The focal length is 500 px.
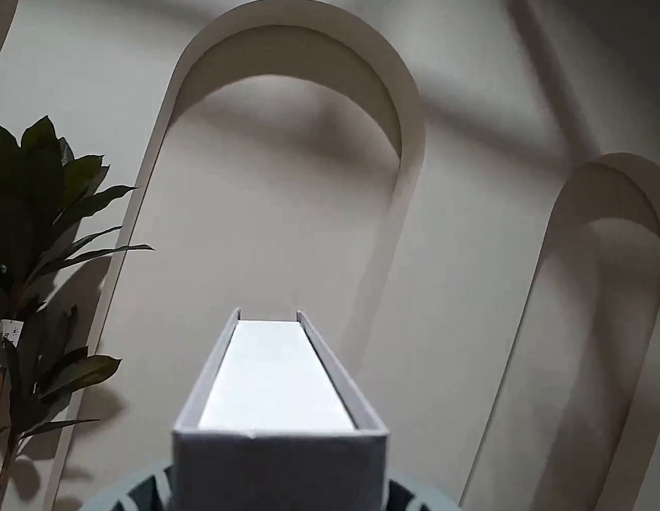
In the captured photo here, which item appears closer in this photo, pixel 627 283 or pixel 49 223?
pixel 49 223

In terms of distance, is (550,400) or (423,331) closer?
(423,331)

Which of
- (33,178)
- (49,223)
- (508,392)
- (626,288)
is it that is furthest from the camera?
(626,288)

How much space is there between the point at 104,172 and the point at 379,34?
0.93 metres

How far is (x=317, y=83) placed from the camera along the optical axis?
1719mm

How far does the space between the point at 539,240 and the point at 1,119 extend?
1697 mm

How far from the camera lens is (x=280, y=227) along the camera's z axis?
1.66 metres

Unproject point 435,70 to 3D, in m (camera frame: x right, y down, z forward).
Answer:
(0.338, -0.591, 1.623)

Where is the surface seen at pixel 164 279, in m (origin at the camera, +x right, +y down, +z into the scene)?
(-0.532, 0.067, 1.562)

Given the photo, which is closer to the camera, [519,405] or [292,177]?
[292,177]

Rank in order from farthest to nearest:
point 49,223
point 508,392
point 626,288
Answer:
point 626,288 → point 508,392 → point 49,223

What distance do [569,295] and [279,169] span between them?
1220 mm

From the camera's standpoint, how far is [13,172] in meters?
1.00

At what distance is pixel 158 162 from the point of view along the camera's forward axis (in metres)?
1.57

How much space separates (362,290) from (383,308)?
0.18 m

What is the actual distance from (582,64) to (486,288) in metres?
0.89

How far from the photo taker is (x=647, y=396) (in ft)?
6.33

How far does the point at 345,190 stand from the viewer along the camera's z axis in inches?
67.87

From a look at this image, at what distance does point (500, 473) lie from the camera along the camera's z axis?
1.84 metres

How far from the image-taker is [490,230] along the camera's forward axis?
5.408 ft

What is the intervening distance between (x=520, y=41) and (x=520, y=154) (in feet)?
1.28

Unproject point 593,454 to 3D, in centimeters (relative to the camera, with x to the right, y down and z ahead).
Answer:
(110.3, 80.0, 195.3)

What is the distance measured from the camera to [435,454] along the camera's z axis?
1.57 metres
